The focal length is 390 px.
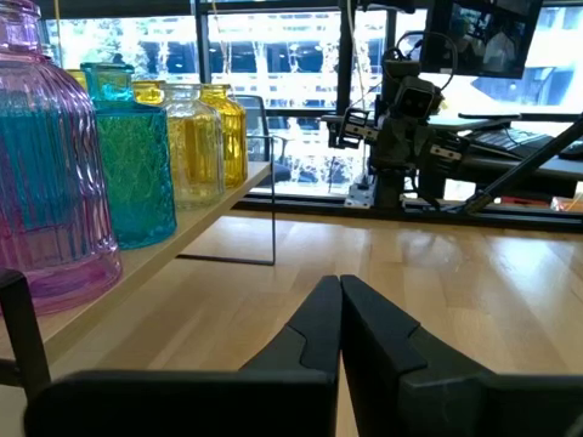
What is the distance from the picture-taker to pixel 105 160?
224 millimetres

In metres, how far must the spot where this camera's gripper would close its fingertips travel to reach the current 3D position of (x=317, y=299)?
0.02

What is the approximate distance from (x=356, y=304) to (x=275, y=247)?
526 mm

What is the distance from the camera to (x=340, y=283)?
0.10 meters

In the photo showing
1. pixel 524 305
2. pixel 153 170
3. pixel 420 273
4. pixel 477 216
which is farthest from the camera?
pixel 477 216

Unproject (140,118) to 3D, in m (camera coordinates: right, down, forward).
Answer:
(-0.087, -0.058, 0.228)

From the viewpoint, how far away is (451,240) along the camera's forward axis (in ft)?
2.15

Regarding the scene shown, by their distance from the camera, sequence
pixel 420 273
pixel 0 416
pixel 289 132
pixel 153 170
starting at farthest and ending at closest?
1. pixel 289 132
2. pixel 420 273
3. pixel 0 416
4. pixel 153 170

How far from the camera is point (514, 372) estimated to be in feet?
1.15

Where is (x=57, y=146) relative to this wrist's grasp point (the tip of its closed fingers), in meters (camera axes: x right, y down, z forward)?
(-0.109, -0.050, 0.055)

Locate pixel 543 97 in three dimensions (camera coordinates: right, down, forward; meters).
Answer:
(1.895, -0.909, 2.901)

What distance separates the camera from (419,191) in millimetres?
744

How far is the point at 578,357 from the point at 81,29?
13.525 ft

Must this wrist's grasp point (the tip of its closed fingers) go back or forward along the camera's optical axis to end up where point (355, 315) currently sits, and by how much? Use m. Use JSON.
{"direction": "back", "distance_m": 0.027}

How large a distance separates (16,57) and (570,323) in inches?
20.85

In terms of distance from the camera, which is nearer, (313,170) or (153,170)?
(153,170)

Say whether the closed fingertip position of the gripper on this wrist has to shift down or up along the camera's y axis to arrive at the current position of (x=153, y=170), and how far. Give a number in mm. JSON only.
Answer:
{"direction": "up", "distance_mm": 50}

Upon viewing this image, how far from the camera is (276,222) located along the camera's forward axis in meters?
0.74

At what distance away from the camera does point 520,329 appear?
41.3 cm

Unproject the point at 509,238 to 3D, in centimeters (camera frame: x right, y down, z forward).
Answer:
(37.7, 3.5, 66.9)

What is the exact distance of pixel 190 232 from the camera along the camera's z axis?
28.4cm

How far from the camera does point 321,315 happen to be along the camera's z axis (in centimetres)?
7.8

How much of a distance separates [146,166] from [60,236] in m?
0.08

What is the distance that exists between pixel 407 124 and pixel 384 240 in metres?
0.20

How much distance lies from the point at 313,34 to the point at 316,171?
43.03 inches

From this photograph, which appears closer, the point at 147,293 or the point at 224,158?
the point at 224,158
